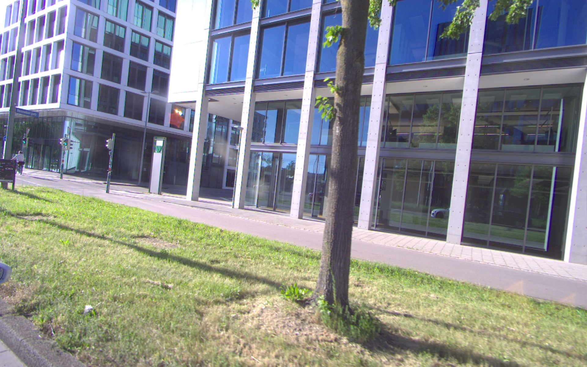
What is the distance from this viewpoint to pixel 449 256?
31.1ft

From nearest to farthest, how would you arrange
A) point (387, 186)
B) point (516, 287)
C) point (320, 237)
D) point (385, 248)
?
point (516, 287) → point (385, 248) → point (320, 237) → point (387, 186)

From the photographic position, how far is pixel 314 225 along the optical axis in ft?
45.1

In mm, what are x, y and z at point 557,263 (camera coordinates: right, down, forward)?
(8612, 2275, 9893)

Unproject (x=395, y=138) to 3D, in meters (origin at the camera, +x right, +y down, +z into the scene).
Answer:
(5.65, -2.88, 16.88)

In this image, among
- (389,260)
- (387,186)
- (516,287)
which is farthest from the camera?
(387,186)

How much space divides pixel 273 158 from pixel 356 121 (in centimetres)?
1823

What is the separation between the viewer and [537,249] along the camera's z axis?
1371 cm

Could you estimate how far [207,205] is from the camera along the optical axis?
1783 centimetres

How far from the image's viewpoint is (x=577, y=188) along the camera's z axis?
10255mm

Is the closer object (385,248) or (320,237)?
(385,248)

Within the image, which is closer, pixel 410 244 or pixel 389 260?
pixel 389 260

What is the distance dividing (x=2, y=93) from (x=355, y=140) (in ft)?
182

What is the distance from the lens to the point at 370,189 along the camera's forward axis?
13.9m

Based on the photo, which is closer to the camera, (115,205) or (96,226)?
(96,226)

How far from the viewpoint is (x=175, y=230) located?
8.06m

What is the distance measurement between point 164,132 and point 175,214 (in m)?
29.3

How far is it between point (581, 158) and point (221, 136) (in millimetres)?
45136

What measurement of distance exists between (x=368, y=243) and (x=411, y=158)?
6.38m

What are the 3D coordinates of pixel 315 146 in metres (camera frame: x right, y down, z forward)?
(1.20, -2.53, 17.66)

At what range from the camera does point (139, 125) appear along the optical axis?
36.1m

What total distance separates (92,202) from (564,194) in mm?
20593

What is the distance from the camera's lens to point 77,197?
47.6 feet
